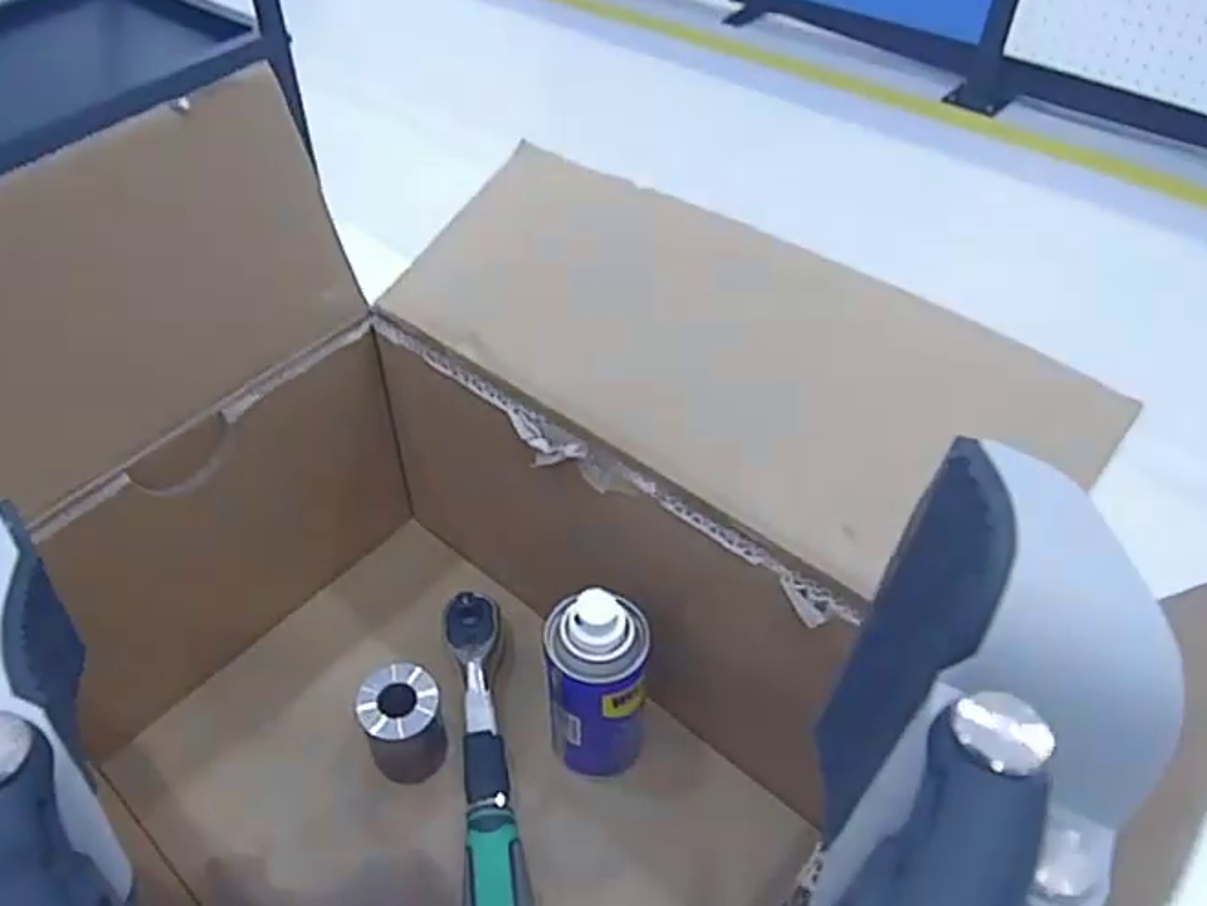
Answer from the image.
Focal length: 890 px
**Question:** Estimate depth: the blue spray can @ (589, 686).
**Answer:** 35.2 cm

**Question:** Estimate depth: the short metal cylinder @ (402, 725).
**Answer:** 39.1 cm

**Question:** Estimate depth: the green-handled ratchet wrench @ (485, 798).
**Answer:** 39.4 cm

